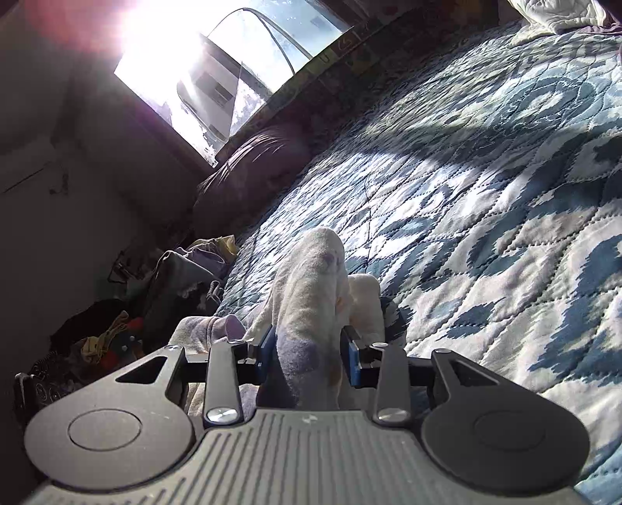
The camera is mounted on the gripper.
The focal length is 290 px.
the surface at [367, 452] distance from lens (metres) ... 0.045
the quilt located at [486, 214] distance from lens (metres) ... 0.187
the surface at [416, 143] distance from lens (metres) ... 0.395
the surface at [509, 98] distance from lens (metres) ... 0.270
